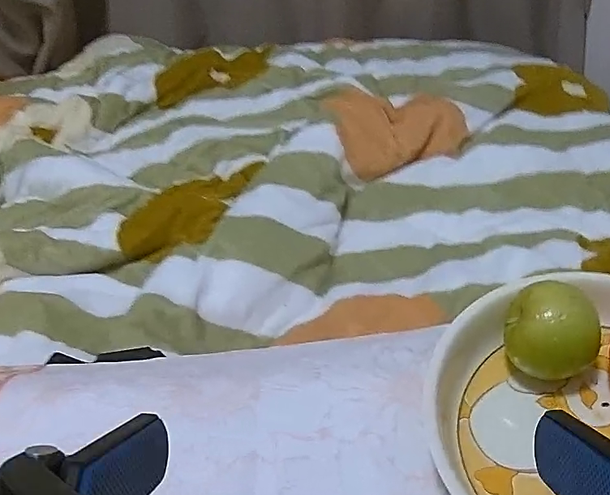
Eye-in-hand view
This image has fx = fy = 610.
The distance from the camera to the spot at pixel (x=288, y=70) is 109 centimetres.
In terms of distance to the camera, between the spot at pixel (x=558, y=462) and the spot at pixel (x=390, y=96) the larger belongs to the spot at pixel (x=390, y=96).
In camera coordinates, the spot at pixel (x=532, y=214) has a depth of 74 centimetres.
